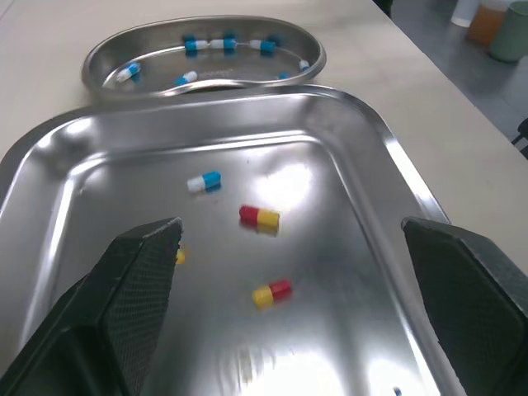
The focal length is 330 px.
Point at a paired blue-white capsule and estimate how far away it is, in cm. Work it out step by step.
Pixel: (211, 179)
Edges: (187, 186), (220, 177)
Apparent size = √((220 - 187)² + (186 - 177)²) = 34 px
Real size ≈ 1.9 cm
Depth = focal length · real size / apparent size = 330 · 1.9 / 34 = 18.4 cm
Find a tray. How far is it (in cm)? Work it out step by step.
Pixel: (154, 45)
Edges: (83, 65), (320, 43)
Apparent size = √((320 - 83)² + (65 - 43)²) = 238 px
Real size ≈ 18.1 cm
Depth = focal length · real size / apparent size = 330 · 18.1 / 238 = 25.1 cm
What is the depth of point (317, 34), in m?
0.305
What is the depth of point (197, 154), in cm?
20.1
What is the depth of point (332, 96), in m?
0.203
